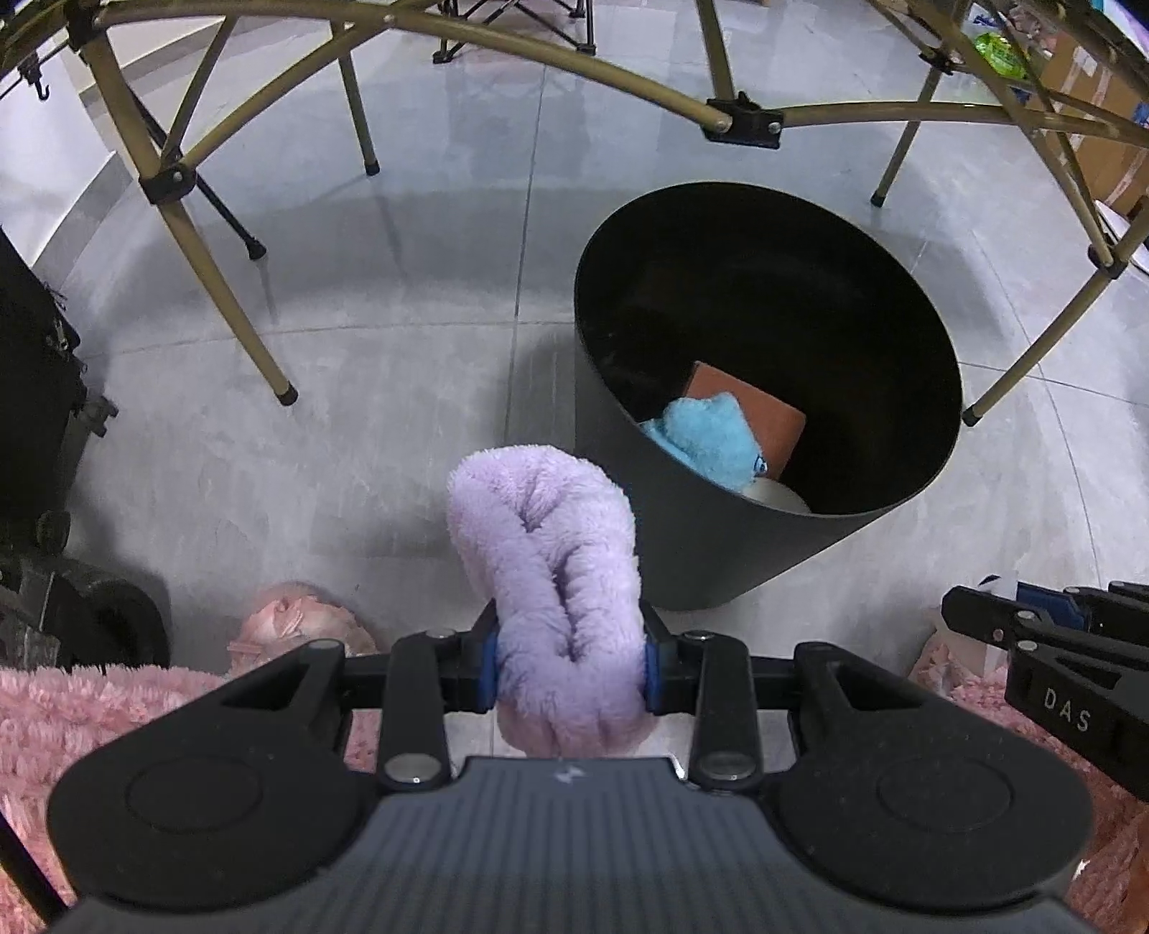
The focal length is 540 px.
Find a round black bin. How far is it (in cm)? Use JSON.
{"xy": [755, 283], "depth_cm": 34.4}
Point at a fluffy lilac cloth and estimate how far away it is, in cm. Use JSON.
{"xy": [540, 526], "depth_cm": 14.9}
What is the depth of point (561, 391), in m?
0.535
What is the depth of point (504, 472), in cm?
16.1
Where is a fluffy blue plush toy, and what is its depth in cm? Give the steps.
Position in the image: (708, 436)
Opposite edges: (676, 399), (749, 483)
Apparent size = √((749 − 676)² + (483 − 399)²) = 111 px
Actual size ≈ 7.7 cm
Distance = focal length × actual size / apparent size = 540 × 7.7 / 111 = 37.5 cm
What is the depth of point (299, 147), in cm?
72.9
